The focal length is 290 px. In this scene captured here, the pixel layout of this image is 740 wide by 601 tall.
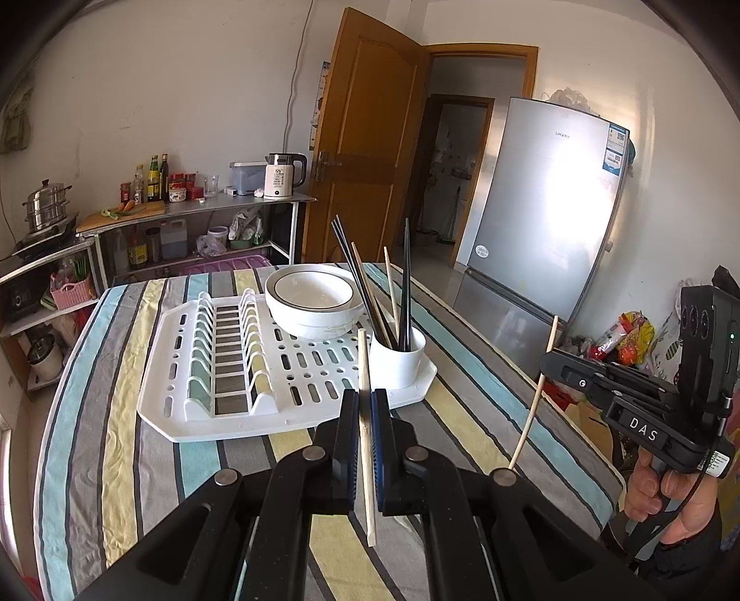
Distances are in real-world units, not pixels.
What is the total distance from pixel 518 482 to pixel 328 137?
1654mm

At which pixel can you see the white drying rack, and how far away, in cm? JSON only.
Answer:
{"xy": [259, 370], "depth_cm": 30.7}

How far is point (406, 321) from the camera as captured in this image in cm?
37.9

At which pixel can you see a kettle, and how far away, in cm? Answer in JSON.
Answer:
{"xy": [282, 175], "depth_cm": 119.7}

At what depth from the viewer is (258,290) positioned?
0.53 meters

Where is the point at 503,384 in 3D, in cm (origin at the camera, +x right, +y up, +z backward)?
(22.4, -10.0, -42.0)

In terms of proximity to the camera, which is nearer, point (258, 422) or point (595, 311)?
point (258, 422)

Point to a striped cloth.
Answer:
[116,416]

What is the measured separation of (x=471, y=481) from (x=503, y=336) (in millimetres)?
1126

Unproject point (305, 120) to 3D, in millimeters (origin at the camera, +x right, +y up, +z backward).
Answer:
(-400, 1325, -1482)

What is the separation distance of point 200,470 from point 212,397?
9.4 centimetres

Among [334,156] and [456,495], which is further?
[334,156]

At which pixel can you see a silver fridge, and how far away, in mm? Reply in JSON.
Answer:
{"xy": [546, 221], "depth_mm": 812}

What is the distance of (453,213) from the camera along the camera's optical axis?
3825 mm

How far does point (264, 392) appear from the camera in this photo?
281 millimetres

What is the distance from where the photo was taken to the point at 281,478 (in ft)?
0.22

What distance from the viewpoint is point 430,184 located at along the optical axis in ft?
11.10

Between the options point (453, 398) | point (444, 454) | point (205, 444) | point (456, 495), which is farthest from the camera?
point (453, 398)

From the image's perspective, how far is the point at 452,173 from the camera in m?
3.52

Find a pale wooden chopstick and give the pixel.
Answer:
(366, 444)

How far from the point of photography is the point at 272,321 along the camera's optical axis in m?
0.45

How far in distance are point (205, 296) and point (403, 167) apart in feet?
5.91

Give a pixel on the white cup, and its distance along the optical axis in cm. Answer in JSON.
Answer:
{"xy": [399, 363], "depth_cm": 34.0}
